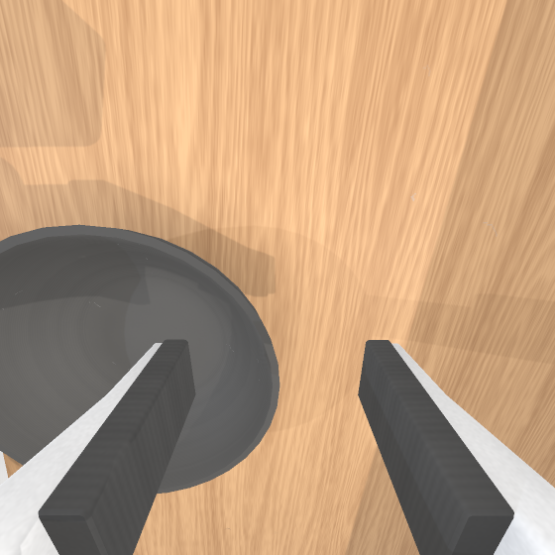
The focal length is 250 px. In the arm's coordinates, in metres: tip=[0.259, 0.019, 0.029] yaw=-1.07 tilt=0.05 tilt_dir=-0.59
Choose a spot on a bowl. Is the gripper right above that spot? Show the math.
Bowl: at (109, 323)
Spot straight below the gripper: (272, 299)
Gap right in the picture ≈ -0.084 m
Gap up in the picture ≈ -0.010 m
Picture right, in the arm's axes = (cos(yaw), sin(yaw)) = (cos(-1.07), sin(-1.07)) = (0.480, -0.877)
Picture up, in the arm's axes = (-sin(yaw), cos(yaw)) = (0.877, 0.480)
Move = gap right × picture right + gap up × picture up = -0.084 × (0.480, -0.877) + (-0.010) × (0.877, 0.480) = (-0.049, 0.069) m
New position = tip + move = (0.259, 0.019) + (-0.049, 0.069) = (0.210, 0.088) m
Distance to move = √((-0.049)² + 0.069²) = 0.085 m
Lined up (within 0.02 m)? 0.085 ≥ 0.02, so no
